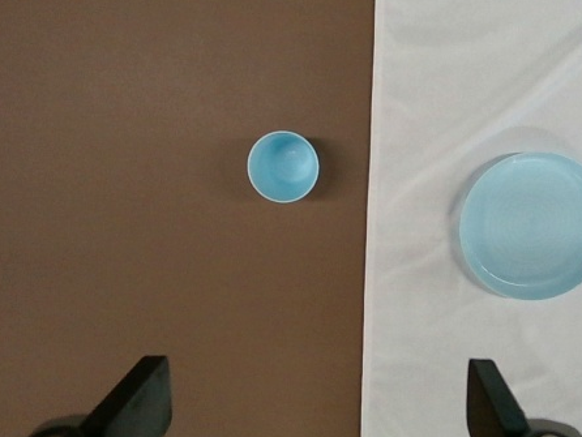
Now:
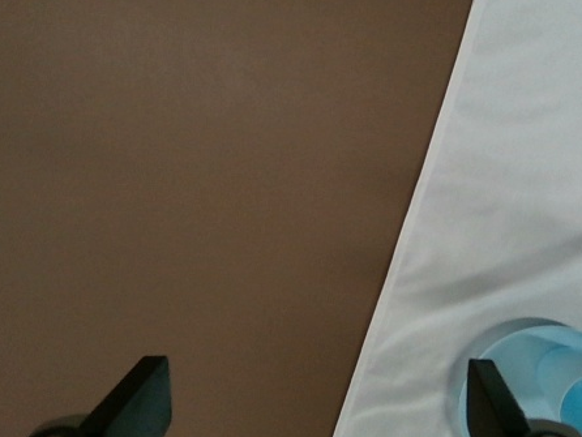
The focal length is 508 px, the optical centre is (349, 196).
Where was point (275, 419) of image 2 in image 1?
[312, 302]
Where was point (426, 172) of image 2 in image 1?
[378, 54]
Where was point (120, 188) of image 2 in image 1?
[132, 138]
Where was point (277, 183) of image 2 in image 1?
[257, 97]
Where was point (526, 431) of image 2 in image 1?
on the gripper
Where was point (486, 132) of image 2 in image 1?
[418, 5]
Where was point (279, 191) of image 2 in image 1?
[261, 103]
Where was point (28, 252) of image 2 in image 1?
[71, 213]
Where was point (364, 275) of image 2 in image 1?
[352, 156]
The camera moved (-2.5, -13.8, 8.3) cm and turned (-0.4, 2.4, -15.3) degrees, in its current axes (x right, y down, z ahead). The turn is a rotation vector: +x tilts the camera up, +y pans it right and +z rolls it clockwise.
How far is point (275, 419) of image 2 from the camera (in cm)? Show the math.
In image 1: (312, 302)
Lens distortion: small
Corrected for the turn = (312, 302) rotated by (0.4, -2.4, 15.3) degrees = (265, 282)
Parallax in y = 282 − 419 = -137 px
Pixels from centre = 282 − 196 = 86 px
Depth = (focal length × move down − pixels from centre × move ahead) / parallax = (508 × (-13.8) − 86 × 8.3) / (-137) = (-7010.4 − 713.8) / (-137) = -7724.2 / (-137) = 56.4 cm
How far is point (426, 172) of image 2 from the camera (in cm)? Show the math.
In image 1: (378, 54)
Lens distortion: small
Corrected for the turn = (378, 54) rotated by (0.4, -2.4, 15.3) degrees = (394, 61)
Parallax in y = 61 − 172 = -111 px
Pixels from centre = 61 − 196 = -135 px
Depth = (focal length × move down − pixels from centre × move ahead) / parallax = (508 × (-13.8) − (-135) × 8.3) / (-111) = (-7010.4 − (-1120.5)) / (-111) = -5889.9 / (-111) = 53.1 cm
